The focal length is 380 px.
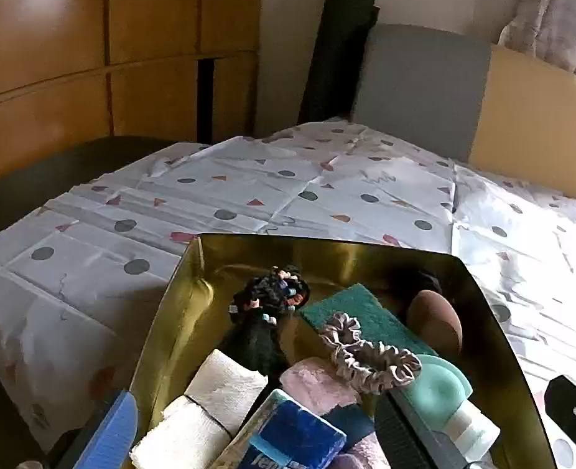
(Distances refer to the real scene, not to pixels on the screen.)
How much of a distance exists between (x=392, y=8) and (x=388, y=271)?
3.983ft

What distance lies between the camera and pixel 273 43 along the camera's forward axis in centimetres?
145.7

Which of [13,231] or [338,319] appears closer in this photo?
[338,319]

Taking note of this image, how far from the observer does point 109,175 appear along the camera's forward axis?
61.4cm

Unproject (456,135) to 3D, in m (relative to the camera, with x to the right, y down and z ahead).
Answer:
(0.486, -0.296, 1.007)

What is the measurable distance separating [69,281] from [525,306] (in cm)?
53.4

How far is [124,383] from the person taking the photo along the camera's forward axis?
0.26 m

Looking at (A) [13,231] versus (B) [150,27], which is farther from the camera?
(B) [150,27]

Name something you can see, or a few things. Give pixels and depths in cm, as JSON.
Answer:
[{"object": "beige satin scrunchie", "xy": [366, 355], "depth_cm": 24.6}, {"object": "blue tempo tissue pack", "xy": [288, 459], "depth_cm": 18.1}]

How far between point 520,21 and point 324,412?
1.32m

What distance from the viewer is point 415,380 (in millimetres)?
224

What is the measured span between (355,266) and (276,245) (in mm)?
84

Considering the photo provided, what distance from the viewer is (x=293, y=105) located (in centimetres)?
154.8

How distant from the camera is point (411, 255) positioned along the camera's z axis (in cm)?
37.7

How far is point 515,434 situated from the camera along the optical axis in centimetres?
21.9

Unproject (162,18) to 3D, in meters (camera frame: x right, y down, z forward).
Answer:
(-0.349, -0.651, 0.961)

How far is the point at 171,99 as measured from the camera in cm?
112.6

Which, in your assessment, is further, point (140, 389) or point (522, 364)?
point (522, 364)
